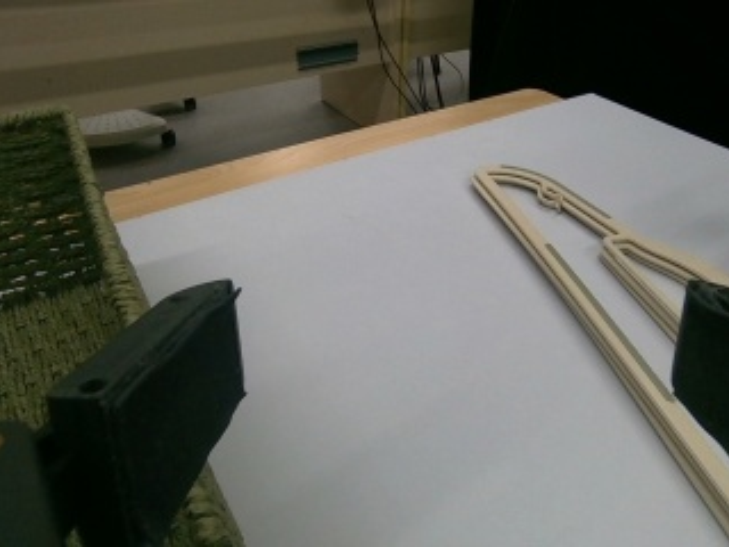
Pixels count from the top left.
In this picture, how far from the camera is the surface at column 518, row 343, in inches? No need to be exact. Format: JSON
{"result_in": 12}
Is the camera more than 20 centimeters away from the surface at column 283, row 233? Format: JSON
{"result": true}
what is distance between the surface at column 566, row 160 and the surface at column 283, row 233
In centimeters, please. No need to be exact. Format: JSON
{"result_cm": 31}
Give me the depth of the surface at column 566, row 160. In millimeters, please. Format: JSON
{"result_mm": 508}
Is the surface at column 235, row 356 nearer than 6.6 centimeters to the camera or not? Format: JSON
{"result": false}
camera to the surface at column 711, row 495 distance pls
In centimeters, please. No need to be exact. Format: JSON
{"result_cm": 23}
